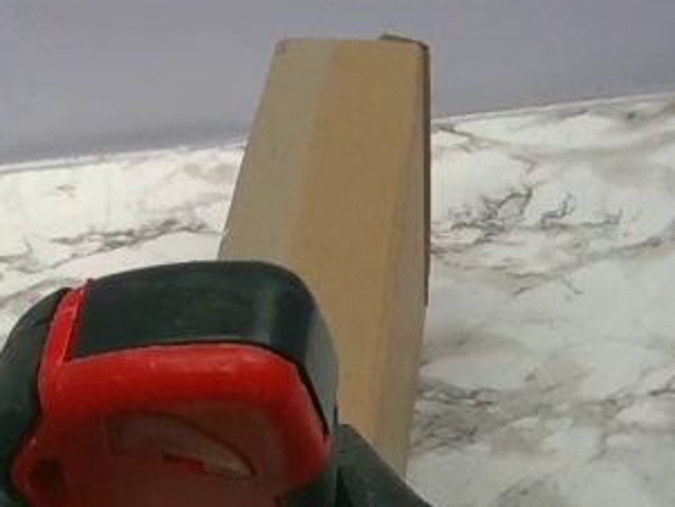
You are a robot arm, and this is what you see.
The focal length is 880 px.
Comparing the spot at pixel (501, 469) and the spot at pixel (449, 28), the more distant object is the spot at pixel (449, 28).
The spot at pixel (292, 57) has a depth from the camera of 33.5 cm.
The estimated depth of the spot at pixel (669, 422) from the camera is 47.0 cm.
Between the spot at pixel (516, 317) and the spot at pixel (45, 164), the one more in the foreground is the spot at pixel (516, 317).
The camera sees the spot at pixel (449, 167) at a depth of 60.5 cm.
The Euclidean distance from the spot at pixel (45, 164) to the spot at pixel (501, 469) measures 38.1 cm.
